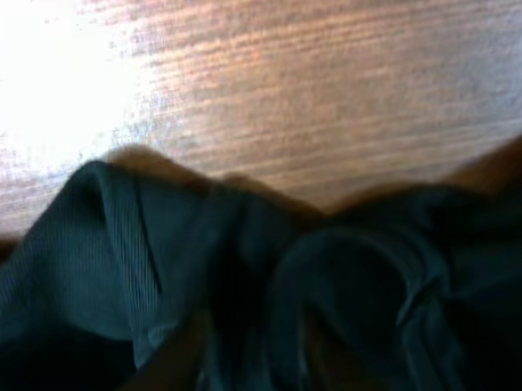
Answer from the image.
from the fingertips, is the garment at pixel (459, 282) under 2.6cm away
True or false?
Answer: False
